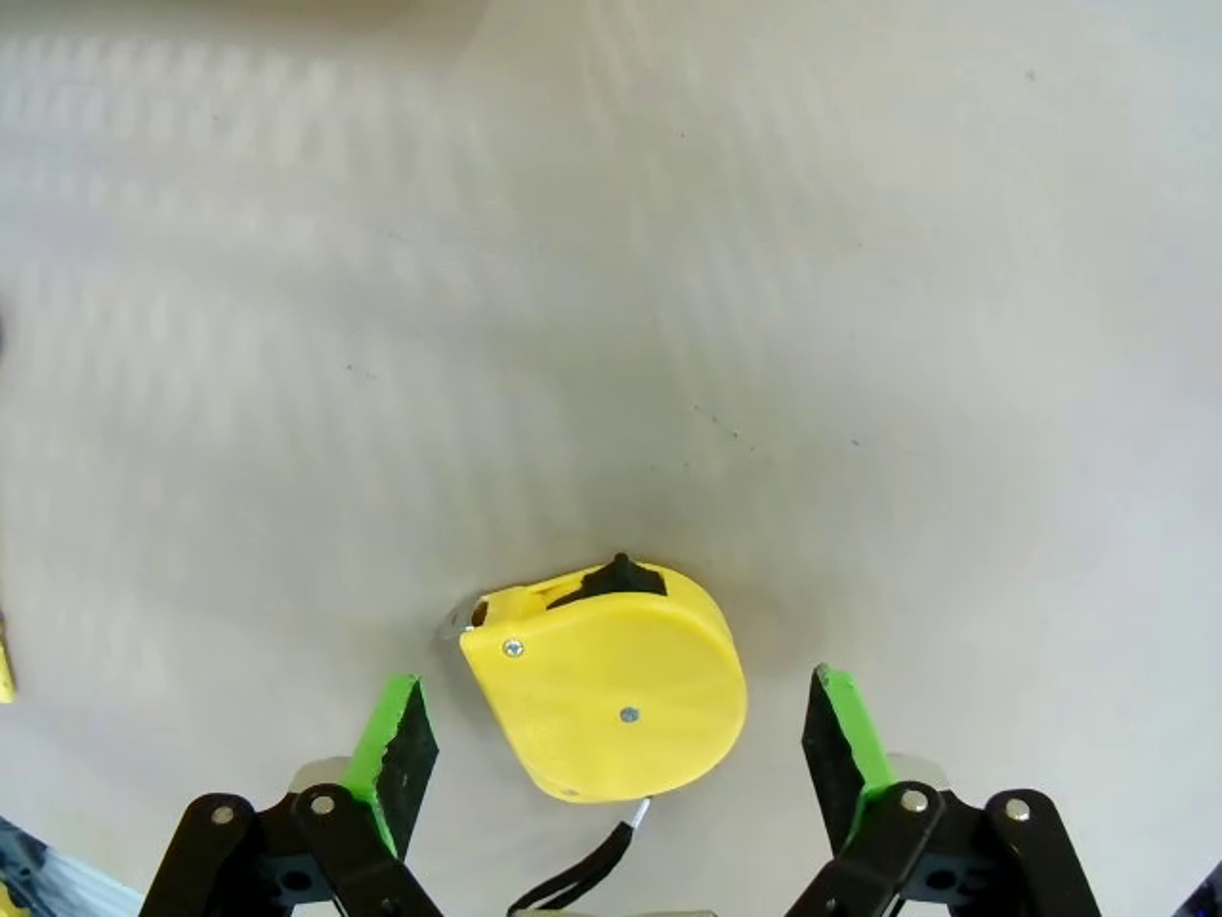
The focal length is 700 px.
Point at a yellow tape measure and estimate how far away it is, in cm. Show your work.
Position in the image: (608, 690)
Opposite edges: (497, 720), (734, 640)
Span in the image = √((734 − 497)² + (720 − 640)²) = 250 px
Physical span ≈ 5.6 cm
Depth = focal length × physical span / span in the image = 700 × 5.6 / 250 = 15.7 cm
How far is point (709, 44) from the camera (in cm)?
12.2
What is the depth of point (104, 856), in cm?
20.6
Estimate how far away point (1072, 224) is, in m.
0.134
